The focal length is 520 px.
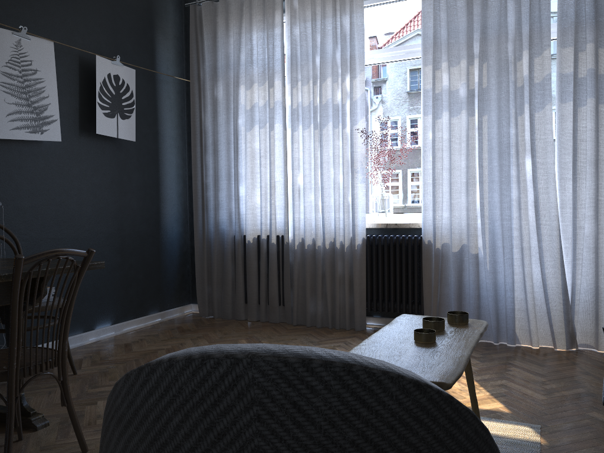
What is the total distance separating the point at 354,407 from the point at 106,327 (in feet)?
12.8

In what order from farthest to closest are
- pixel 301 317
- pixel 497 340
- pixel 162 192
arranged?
pixel 162 192 > pixel 301 317 > pixel 497 340

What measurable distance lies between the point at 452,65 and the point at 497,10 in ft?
1.48

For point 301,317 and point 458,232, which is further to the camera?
point 301,317

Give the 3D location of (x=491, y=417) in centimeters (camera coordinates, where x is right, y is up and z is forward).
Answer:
(85, -82, 234)

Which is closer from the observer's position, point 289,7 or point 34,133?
point 34,133

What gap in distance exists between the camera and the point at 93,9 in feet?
12.8

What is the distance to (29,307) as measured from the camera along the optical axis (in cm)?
230

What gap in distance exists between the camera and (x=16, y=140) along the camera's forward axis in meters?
3.33

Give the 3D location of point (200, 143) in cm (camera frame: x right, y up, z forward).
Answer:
(-90, 82, 464)

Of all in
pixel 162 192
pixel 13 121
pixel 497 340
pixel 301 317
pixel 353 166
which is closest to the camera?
pixel 13 121

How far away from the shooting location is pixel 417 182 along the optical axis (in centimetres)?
424

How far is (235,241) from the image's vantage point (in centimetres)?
453

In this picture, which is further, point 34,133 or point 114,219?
point 114,219

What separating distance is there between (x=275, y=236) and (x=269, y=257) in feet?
0.59

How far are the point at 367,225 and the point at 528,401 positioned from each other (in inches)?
76.3

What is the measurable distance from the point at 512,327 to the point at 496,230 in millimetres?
663

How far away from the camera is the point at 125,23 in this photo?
165 inches

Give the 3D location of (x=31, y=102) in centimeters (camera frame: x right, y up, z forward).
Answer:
(-172, 84, 332)

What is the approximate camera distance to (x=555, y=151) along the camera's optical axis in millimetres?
3814

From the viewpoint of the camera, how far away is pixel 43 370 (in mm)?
1894

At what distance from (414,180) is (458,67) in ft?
3.12

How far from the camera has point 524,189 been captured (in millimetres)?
3486
